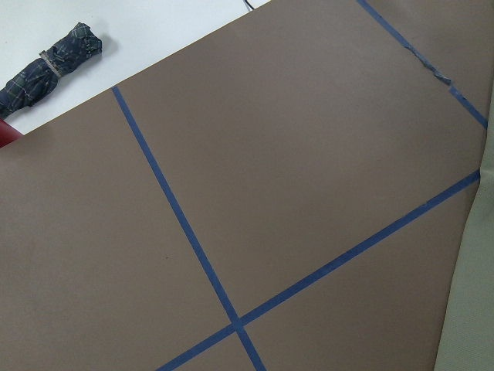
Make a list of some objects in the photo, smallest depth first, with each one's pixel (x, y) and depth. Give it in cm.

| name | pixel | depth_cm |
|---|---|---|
| green fabric | [466, 343] | 37.6 |
| red object | [8, 134] | 57.4 |
| dark plaid folded umbrella | [39, 78] | 67.0 |

